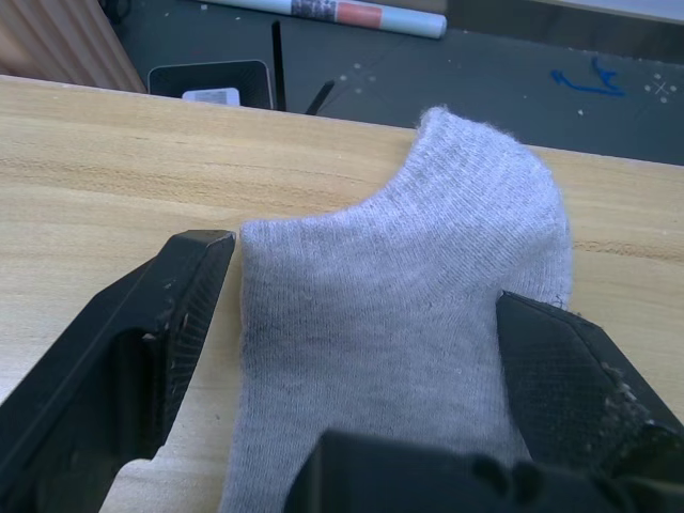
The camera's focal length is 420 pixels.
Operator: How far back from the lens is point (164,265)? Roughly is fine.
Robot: 73 millimeters
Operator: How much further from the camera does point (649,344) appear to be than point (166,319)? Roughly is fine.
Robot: 51 millimeters
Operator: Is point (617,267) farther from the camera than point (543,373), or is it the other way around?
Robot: point (617,267)
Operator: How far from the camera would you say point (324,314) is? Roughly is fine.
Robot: 101 millimeters
